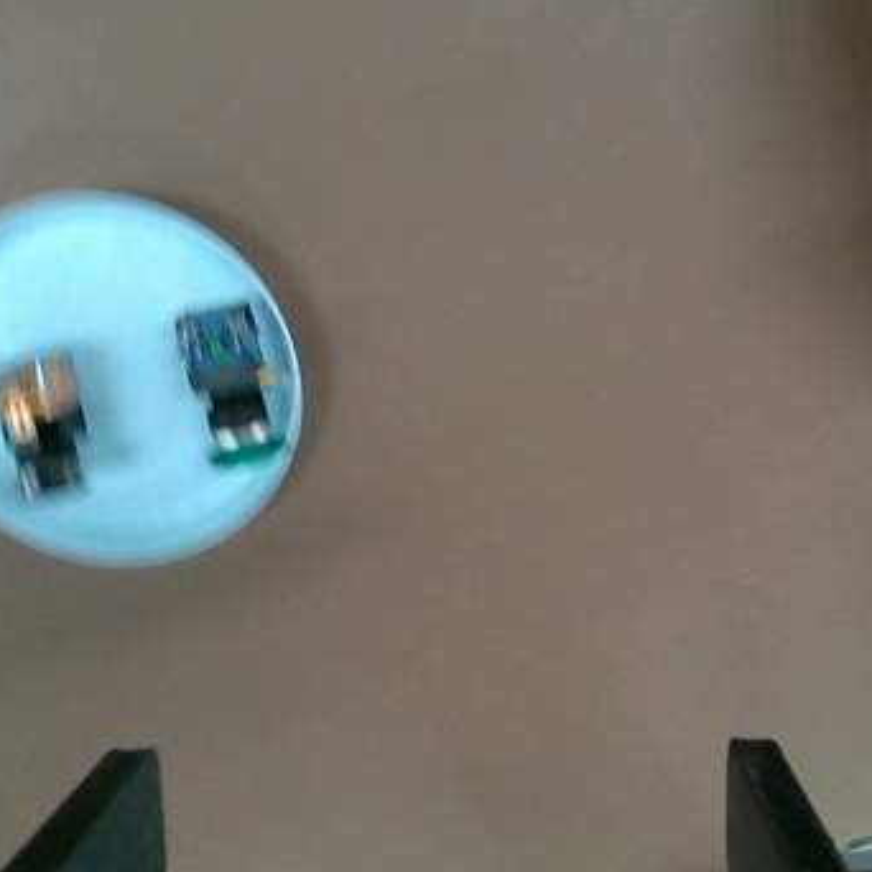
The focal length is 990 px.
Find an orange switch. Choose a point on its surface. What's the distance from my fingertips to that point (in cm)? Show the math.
Where the fingertips would meet: at (450, 769), depth ~ 16.4 cm
Orange switch: at (42, 421), depth ~ 46.3 cm
Ahead = object depth - fingertip depth = 46.3 - 16.4 = 29.9 cm
Right of the fingertips ~ -21.1 cm
Down from the fingertips ~ -5.0 cm
Straight-line distance = sqrt(ahead**2 + right**2 + down**2) = sqrt(29.9**2 + (-21.1)**2 + (-5.0)**2) = 36.9 cm
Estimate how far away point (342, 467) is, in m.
0.52
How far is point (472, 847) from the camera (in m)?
0.61
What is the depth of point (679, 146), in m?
0.49
